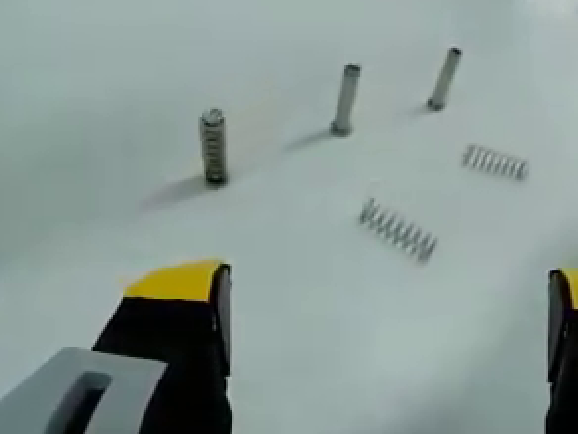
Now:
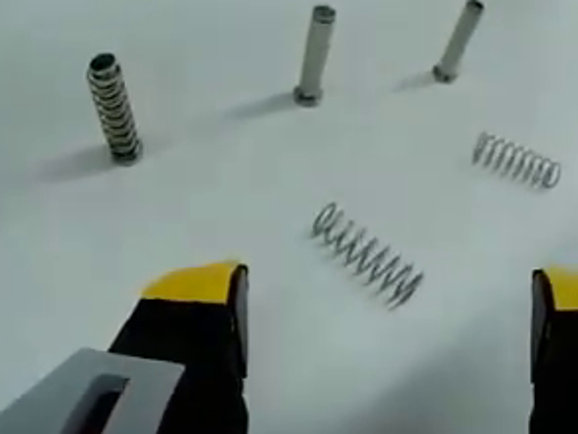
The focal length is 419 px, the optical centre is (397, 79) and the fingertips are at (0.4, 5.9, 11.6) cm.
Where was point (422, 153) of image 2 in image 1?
[427, 163]
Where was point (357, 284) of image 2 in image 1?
[394, 252]
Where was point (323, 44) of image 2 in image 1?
[352, 92]
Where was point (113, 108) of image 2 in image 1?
[215, 146]
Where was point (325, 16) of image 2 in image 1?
[353, 72]
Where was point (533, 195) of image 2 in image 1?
[510, 185]
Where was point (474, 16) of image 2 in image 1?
[455, 60]
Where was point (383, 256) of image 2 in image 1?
[411, 230]
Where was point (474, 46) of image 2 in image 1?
[457, 82]
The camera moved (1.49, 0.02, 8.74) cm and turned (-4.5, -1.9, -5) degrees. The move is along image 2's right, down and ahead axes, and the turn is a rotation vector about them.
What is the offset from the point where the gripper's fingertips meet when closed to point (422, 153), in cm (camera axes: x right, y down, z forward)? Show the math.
Same point in image 1: (427, 163)
Lens distortion: small
With the camera's turn undone = (427, 163) rotated by (4.5, 1.9, 5) degrees = (435, 132)
Parallax in y = 132 - 153 = -21 px
Pixels from centre = 132 - 79 = 53 px
Depth = (focal length * move down - pixels from centre * move ahead) / parallax = (419 * 0.02 - 53 * 8.74) / (-21) = (8.38 - 463.22) / (-21) = -454.84 / (-21) = 21.7 cm
Right of the camera = (x - centre x) * depth / focal length = (422 - 397) * 21.7 / 419 = 1.3 cm
Down from the camera = (y - centre y) * depth / focal length = (153 - 79) * 21.7 / 419 = 3.8 cm
From the fingertips = (right, down, depth) - fingertips = (1.3, 3.8, 21.7) - (0.4, 5.9, 11.6) = (0.9, -2.1, 10.1) cm
Would the fingertips close on that exact spot? no
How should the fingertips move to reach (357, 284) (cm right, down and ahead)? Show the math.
Same point in image 1: (394, 252)
Lens distortion: noticeable, but triangulation still works here
With the camera's turn undone = (394, 252) rotated by (4.5, 1.9, 5) degrees = (395, 214)
Parallax in y = 214 - 284 = -70 px
Pixels from centre = 214 - 79 = 135 px
Depth = (focal length * move down - pixels from centre * move ahead) / parallax = (419 * 0.02 - 135 * 8.74) / (-70) = (8.38 - 1179.9) / (-70) = -1171.52 / (-70) = 16.7 cm
Right of the camera: about -1.7 cm
Down from the camera: about 8.9 cm
From the fingertips = (right, down, depth) - fingertips = (-1.7, 8.9, 16.7) - (0.4, 5.9, 11.6) = (-2.1, 3.0, 5.1) cm
Would the fingertips close on that exact spot? no
